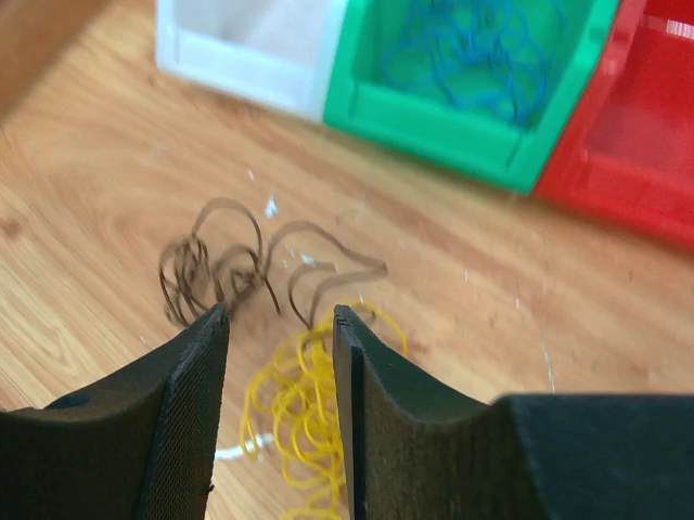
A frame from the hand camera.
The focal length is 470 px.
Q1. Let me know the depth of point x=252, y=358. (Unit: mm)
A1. Point x=252, y=358 sits about 250 mm away.

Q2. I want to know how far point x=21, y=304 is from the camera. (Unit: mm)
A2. Somewhere near 264 mm.

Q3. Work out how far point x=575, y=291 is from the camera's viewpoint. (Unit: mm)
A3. The camera is 260 mm from point x=575, y=291.

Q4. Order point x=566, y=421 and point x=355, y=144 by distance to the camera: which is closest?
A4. Point x=566, y=421, by the look of it.

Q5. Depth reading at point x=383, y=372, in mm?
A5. Somewhere near 92 mm.

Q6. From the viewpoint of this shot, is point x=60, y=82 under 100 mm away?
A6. no

